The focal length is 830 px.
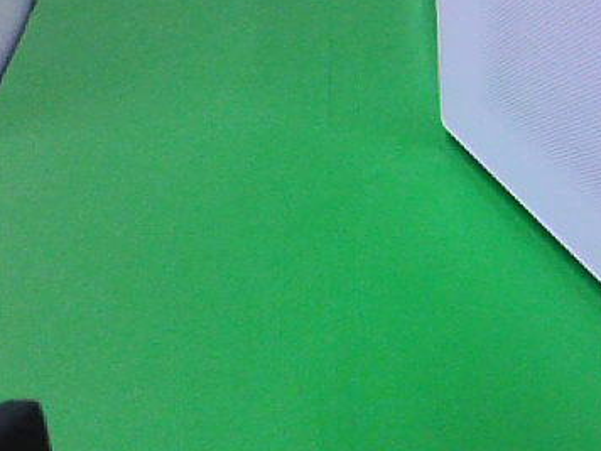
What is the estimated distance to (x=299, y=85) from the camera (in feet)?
2.096

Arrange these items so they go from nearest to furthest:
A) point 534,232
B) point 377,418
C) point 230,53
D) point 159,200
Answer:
point 377,418, point 534,232, point 159,200, point 230,53

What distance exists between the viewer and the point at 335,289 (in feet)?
1.600

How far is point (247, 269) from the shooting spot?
511 millimetres

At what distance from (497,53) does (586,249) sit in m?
0.120

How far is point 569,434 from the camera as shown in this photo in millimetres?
395

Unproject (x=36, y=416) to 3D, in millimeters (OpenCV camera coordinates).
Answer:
(-35, 26, 118)

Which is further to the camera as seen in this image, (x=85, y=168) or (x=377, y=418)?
(x=85, y=168)

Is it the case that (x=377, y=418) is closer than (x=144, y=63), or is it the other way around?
(x=377, y=418)

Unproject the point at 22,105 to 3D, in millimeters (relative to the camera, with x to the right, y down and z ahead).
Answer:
(-213, -93, 678)

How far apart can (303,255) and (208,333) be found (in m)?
0.075

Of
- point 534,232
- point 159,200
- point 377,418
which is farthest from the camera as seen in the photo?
point 159,200

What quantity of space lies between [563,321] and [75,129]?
0.389 metres

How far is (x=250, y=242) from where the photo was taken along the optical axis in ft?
1.729

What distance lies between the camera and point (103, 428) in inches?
17.69

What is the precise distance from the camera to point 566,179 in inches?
17.34

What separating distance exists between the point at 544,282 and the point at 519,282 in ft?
0.047

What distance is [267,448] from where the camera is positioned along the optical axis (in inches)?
16.60

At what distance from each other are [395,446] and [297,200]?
194mm

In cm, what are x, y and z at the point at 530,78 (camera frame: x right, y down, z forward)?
(12.3, -7.8, 43.6)

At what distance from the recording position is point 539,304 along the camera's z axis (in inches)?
17.85

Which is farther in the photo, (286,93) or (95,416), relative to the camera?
(286,93)

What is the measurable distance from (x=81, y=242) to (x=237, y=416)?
0.180 m
